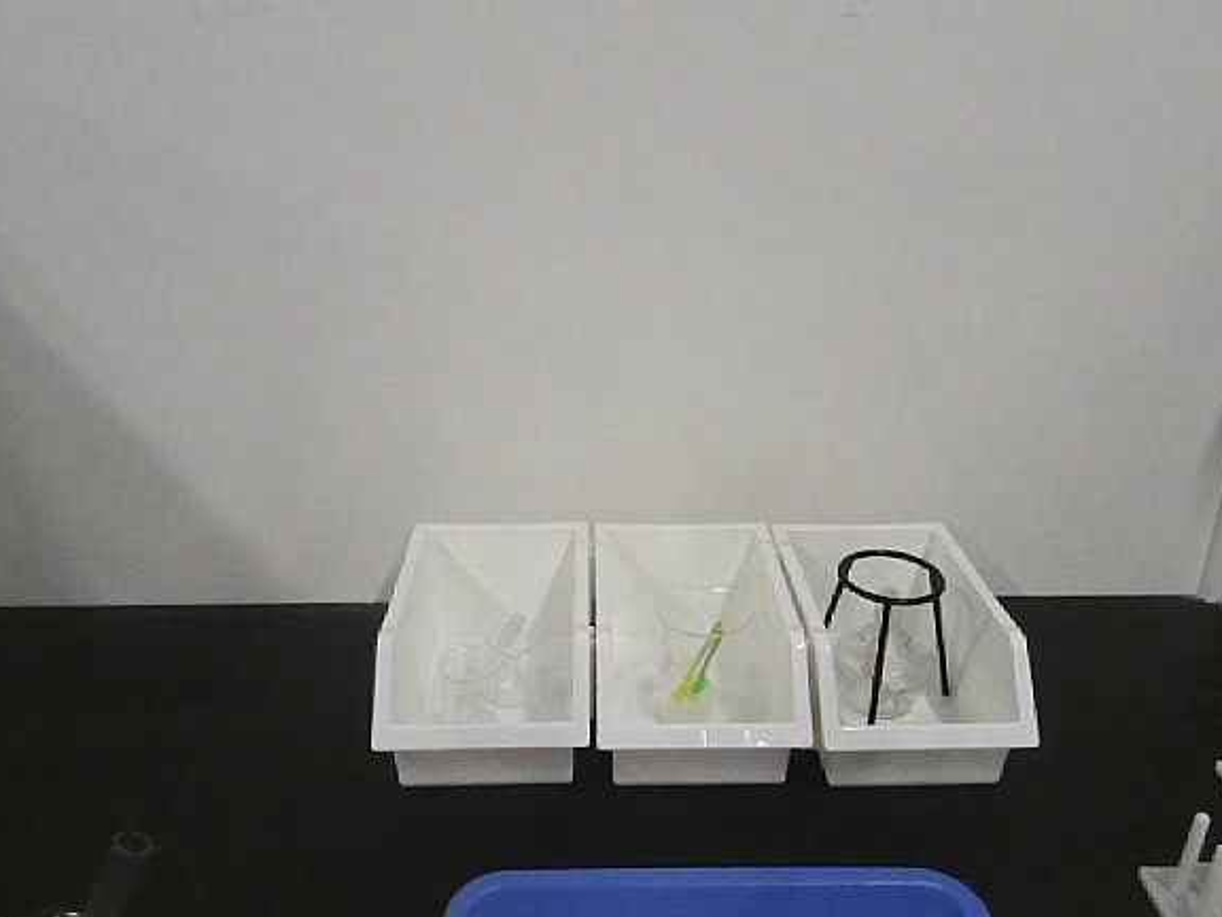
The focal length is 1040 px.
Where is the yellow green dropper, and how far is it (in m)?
(694, 684), 0.858 m
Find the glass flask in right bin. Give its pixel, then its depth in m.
(909, 695), 0.866 m
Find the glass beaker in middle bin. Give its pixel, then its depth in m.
(696, 637), 0.940 m
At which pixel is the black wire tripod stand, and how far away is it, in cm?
(845, 586), 92.7 cm
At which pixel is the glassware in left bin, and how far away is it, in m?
(489, 682), 0.854 m
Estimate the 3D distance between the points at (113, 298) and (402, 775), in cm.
48.5
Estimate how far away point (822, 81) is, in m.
0.84
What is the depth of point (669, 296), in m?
0.91
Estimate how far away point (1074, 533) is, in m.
1.02
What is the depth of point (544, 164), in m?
0.86
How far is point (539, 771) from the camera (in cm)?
77.4
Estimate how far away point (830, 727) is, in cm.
74.5
